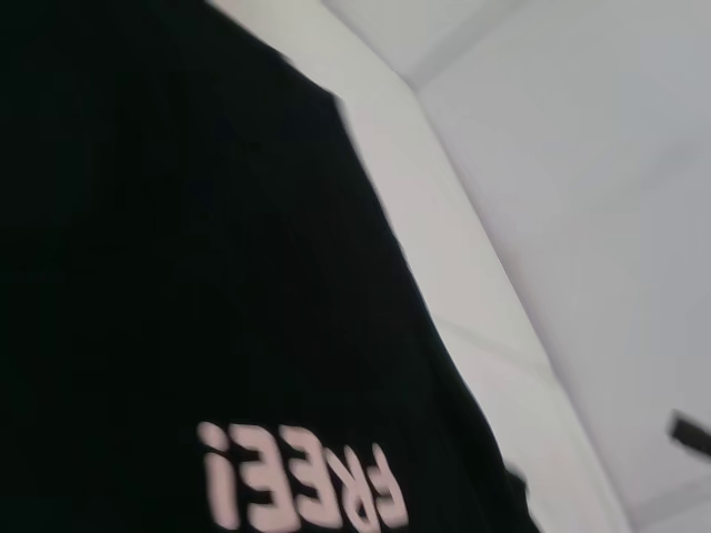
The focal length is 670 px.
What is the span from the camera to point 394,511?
43.0 cm

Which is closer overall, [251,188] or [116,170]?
[116,170]

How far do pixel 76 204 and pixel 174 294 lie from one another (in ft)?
0.222

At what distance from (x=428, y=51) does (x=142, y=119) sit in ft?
2.654

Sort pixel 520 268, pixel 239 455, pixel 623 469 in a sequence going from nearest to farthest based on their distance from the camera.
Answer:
pixel 239 455 < pixel 623 469 < pixel 520 268

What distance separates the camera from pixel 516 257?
3.418ft

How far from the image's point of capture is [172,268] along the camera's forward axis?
0.377m

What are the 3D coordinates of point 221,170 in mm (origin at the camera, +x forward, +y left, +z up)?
(480, 89, 71)

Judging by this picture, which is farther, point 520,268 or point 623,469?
point 520,268

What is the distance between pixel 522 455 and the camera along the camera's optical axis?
0.676m

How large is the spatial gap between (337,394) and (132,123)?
0.216 m

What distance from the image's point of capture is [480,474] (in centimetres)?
54.9

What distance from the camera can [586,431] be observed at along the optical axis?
36.35 inches

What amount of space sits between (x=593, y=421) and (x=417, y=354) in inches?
17.77

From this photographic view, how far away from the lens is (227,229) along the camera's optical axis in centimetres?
44.4

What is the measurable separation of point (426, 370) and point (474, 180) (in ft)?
1.932

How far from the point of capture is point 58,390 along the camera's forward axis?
0.275m

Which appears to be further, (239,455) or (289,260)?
(289,260)

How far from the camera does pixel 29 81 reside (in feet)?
1.203

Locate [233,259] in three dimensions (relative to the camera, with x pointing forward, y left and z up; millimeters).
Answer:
(431, 73, 7)

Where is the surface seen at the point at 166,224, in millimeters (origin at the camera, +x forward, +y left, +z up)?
(393, 105, 27)

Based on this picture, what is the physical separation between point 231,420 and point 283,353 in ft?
0.260

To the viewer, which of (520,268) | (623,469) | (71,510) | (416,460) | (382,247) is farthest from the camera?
(520,268)
